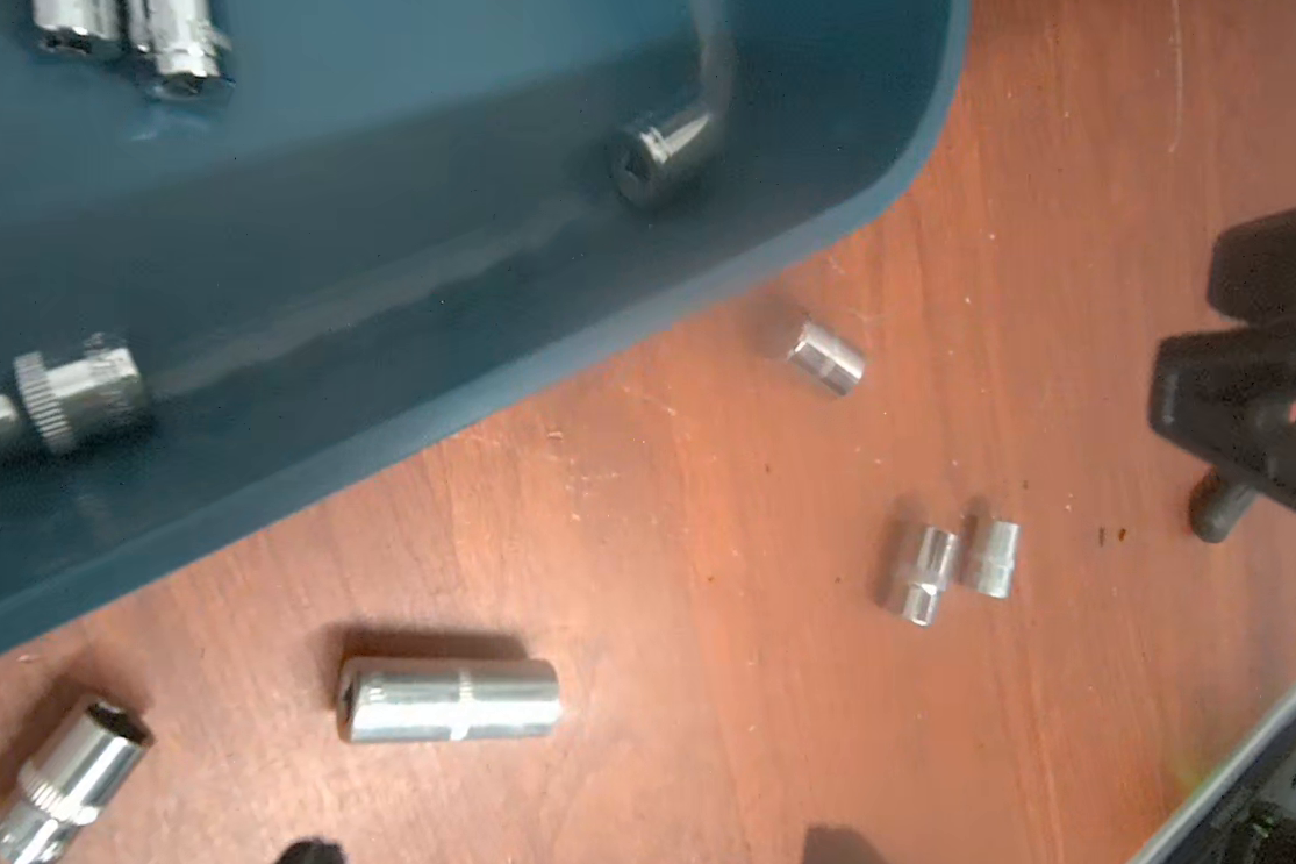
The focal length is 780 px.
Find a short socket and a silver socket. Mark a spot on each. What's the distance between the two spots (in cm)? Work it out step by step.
Short socket: pixel (935, 554), depth: about 24.6 cm
Silver socket: pixel (74, 777), depth: about 13.8 cm
Gap in the image plane: about 20.1 cm
Depth gap = 24.6 - 13.8 = 10.8 cm
Total distance = sqrt(gap in the image plane^2 + depth gap^2) = sqrt(20.1^2 + 10.8^2) = 22.8 cm
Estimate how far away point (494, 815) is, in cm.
19.4
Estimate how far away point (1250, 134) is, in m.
0.346
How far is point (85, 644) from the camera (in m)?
0.150
